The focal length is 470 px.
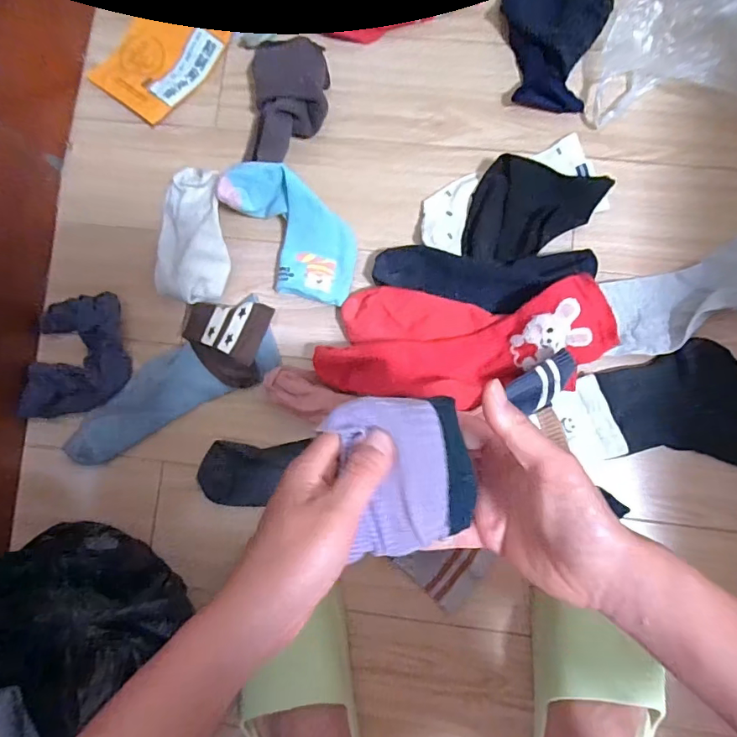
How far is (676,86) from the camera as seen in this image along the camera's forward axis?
48.8cm

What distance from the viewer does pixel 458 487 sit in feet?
0.92

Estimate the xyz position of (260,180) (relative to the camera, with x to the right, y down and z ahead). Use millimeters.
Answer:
(-104, -181, 455)

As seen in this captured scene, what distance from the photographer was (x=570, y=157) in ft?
1.63

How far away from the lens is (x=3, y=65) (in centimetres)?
44.7

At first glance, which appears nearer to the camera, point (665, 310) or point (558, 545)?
point (558, 545)

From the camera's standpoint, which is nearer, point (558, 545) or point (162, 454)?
point (558, 545)

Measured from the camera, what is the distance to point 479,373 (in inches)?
17.49

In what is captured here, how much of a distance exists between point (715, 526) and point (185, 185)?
0.64 m

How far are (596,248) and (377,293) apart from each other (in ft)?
0.77

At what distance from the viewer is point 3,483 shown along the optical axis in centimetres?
48.5

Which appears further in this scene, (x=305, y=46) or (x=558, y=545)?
(x=305, y=46)

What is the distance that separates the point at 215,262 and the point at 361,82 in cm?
25.9

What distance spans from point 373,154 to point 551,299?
25.0 cm

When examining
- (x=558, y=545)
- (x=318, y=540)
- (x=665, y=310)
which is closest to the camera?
(x=318, y=540)

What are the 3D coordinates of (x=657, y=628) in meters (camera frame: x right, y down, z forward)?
(0.154, 0.138, 0.252)

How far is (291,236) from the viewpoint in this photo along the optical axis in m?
0.49

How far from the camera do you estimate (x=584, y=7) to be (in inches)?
18.27

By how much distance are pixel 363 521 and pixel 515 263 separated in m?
0.32

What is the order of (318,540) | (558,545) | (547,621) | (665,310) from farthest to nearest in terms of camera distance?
1. (665,310)
2. (547,621)
3. (558,545)
4. (318,540)

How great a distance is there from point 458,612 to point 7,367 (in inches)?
20.26

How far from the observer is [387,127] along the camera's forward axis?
1.714 ft

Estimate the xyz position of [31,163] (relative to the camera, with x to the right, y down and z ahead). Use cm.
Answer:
(-34.6, -21.1, 48.6)
